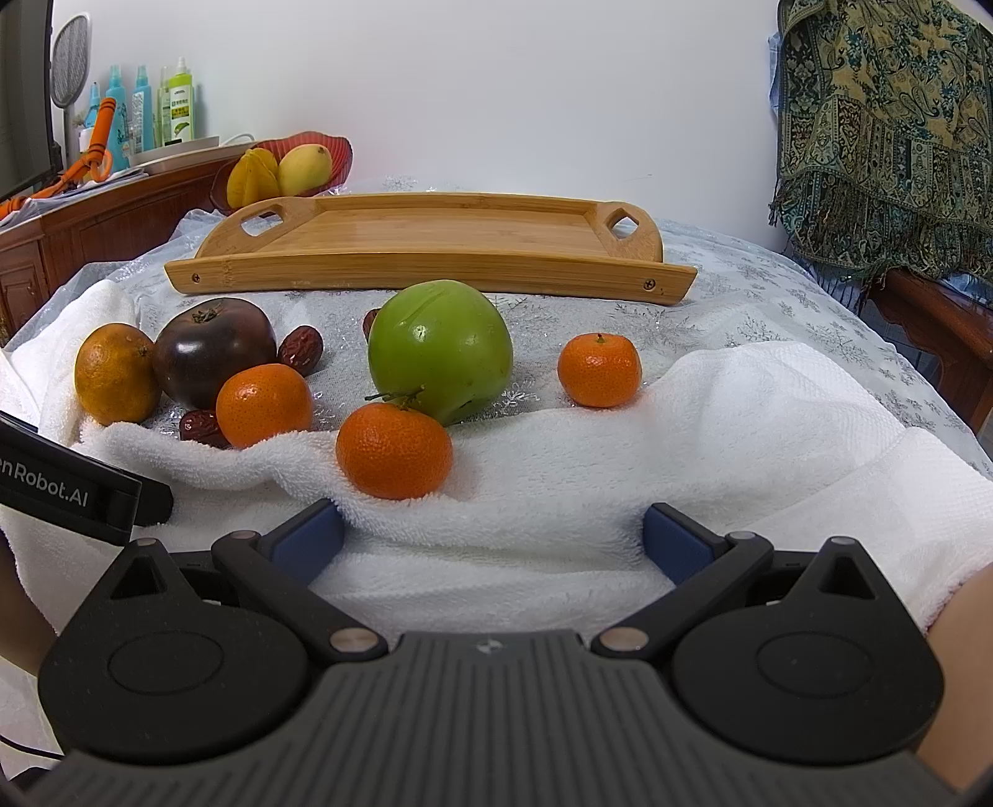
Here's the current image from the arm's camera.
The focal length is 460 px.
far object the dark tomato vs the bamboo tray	the bamboo tray
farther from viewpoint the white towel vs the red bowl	the red bowl
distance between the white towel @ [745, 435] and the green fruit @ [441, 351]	12.9 cm
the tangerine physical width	3.9 cm
